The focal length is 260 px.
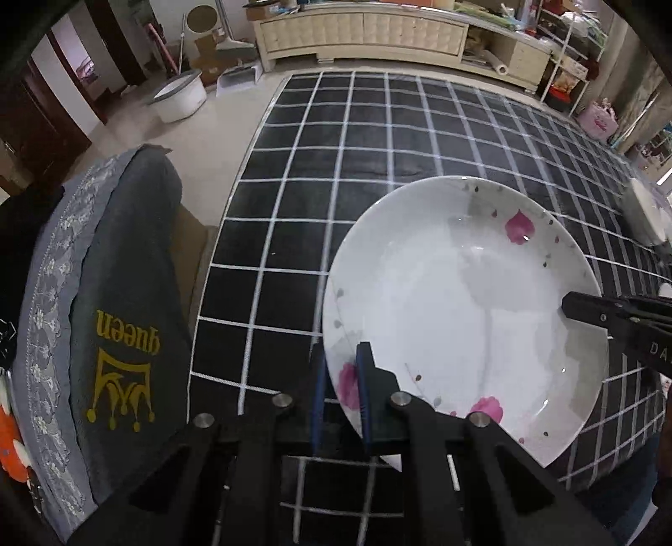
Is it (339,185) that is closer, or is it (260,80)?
(339,185)

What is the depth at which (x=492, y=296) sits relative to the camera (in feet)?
0.505

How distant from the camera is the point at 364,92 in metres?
0.286

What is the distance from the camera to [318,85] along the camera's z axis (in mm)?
299

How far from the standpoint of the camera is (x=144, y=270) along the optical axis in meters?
0.348

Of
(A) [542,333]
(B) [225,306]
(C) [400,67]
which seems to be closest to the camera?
(A) [542,333]

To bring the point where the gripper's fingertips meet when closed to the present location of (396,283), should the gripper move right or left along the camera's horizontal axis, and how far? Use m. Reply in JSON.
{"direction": "right", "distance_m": 0.034}

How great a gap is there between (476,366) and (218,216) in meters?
0.837

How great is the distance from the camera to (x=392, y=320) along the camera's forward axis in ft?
0.476

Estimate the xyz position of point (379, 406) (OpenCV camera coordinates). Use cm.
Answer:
(1.3, 4.0, 7.6)

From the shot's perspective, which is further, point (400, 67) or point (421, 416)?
point (400, 67)

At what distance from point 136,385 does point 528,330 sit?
20.87 inches

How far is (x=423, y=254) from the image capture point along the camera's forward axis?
0.158 metres

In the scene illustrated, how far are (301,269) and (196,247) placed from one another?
465 mm

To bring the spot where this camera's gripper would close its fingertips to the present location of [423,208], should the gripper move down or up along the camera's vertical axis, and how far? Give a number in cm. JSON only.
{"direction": "up", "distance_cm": 8.1}

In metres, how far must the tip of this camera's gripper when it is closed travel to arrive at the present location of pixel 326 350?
0.014

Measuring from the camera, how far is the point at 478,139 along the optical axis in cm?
24.8

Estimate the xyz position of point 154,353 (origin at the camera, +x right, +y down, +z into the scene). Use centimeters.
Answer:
(-33.8, 12.9, 36.7)

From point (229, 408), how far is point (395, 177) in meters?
0.249

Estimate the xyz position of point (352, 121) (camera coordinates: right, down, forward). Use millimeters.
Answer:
(15, -190, 261)

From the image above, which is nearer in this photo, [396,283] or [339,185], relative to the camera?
[396,283]

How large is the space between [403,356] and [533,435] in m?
0.109

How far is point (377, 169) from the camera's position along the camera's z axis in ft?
0.765

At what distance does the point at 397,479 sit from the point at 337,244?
19.2 cm

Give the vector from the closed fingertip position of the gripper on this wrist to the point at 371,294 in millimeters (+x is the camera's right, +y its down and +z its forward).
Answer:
(18, -28, 12)

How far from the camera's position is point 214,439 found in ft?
0.193

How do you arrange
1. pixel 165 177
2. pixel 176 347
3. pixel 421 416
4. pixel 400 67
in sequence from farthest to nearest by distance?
pixel 400 67 → pixel 176 347 → pixel 165 177 → pixel 421 416
